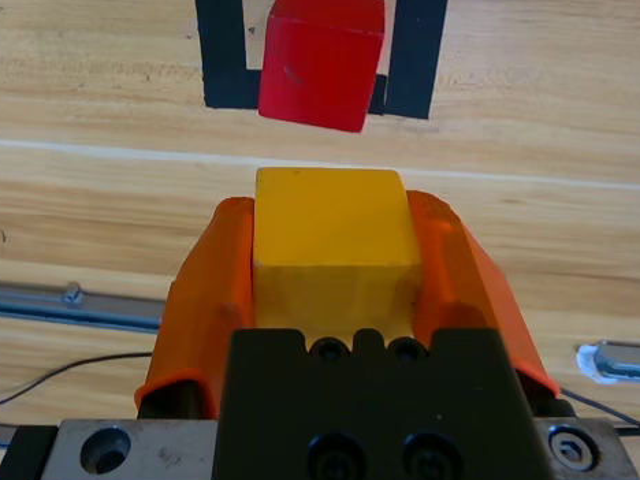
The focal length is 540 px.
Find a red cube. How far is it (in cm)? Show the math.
Position in the image: (324, 37)
Edges: (266, 47), (377, 66)
Size in the image = sqrt((377 - 266)^2 + (66 - 47)^2) = 113 px
True size ≈ 3.9 cm
Distance = focal length * true size / size in the image = 540 * 3.9 / 113 = 18.6 cm
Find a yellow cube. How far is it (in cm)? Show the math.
Position in the image: (337, 253)
Edges: (253, 256), (419, 256)
Size in the image = 419 - 253 = 166 px
True size ≈ 3.7 cm
Distance = focal length * true size / size in the image = 540 * 3.7 / 166 = 12.0 cm
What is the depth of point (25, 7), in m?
0.230
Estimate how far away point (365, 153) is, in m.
0.254
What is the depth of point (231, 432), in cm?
6.7
